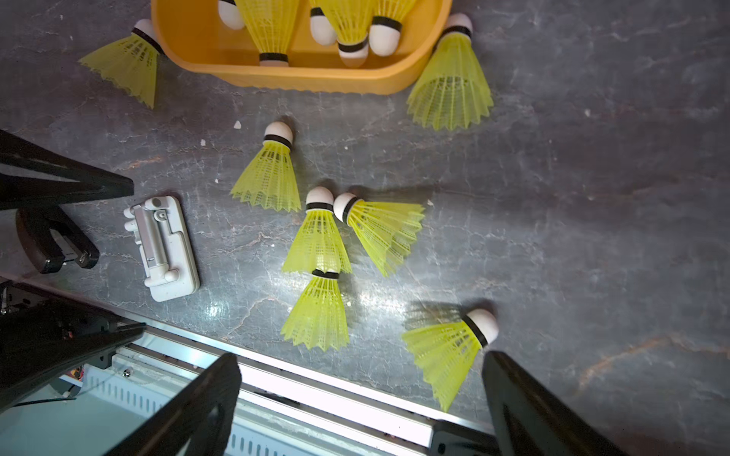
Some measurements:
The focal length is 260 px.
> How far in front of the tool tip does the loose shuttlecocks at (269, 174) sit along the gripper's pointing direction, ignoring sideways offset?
6.3 in.
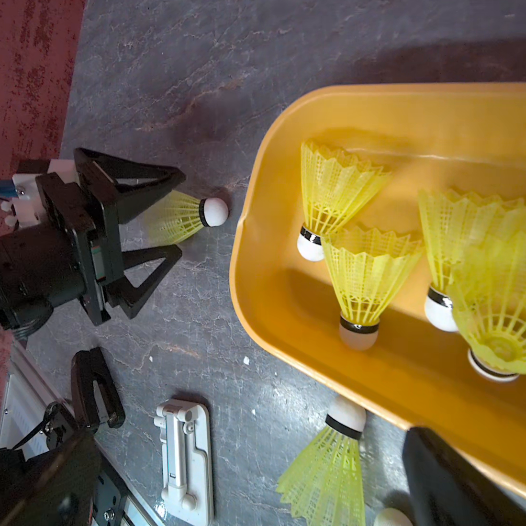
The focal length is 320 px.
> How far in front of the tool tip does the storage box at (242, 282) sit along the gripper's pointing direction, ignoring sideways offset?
5.9 in.
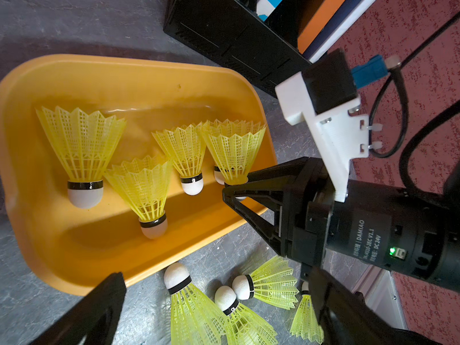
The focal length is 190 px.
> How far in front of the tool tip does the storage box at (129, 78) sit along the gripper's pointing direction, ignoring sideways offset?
5.3 in.
